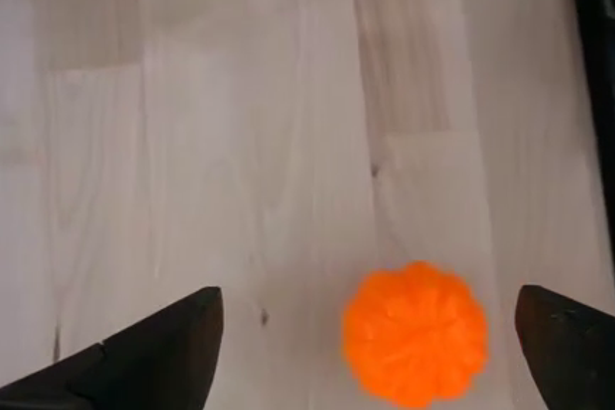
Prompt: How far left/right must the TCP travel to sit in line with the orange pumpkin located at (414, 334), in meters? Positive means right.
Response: 0.022

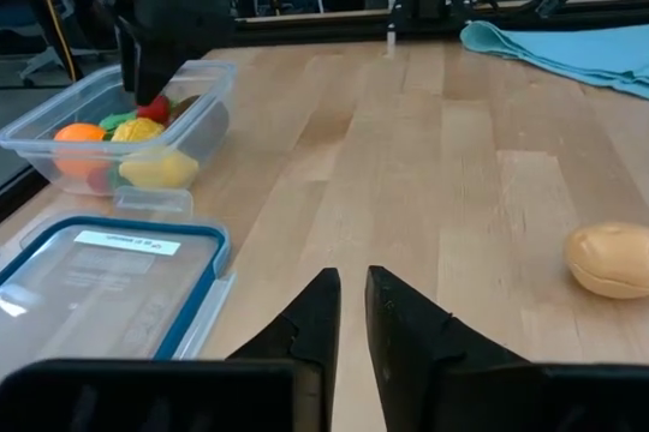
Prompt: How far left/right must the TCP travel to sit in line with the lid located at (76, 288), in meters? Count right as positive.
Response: -0.183

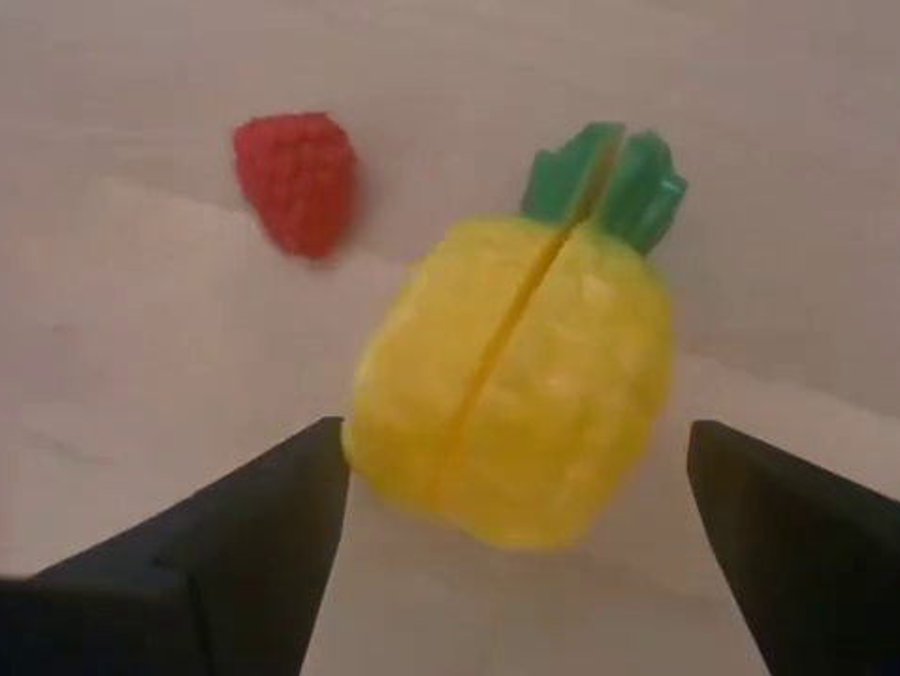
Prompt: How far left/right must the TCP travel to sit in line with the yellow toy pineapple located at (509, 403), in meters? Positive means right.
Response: -0.005

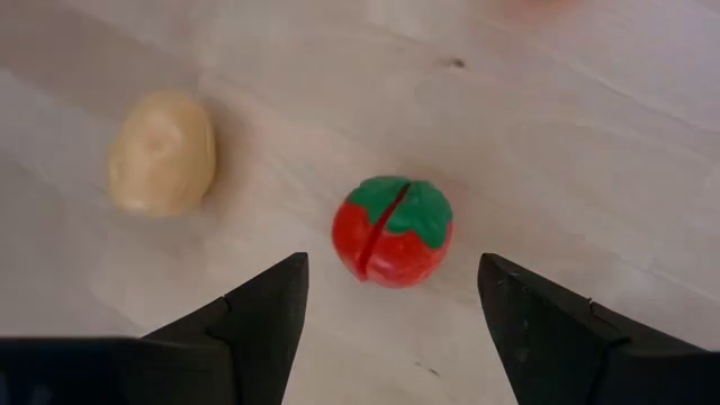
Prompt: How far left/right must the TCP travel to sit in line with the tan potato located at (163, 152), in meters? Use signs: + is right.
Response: -0.094

